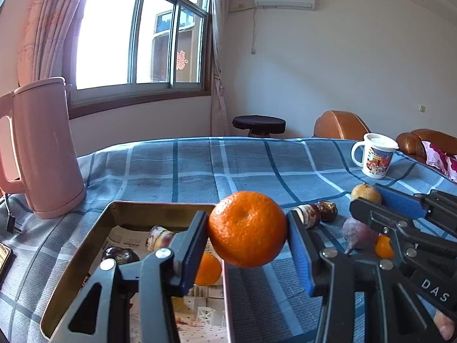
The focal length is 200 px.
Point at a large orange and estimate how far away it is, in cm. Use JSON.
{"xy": [247, 231], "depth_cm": 9.7}
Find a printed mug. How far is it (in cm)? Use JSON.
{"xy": [380, 147], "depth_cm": 39.3}
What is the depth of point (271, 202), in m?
0.111
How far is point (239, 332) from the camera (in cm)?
12.1
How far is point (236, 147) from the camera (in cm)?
43.6
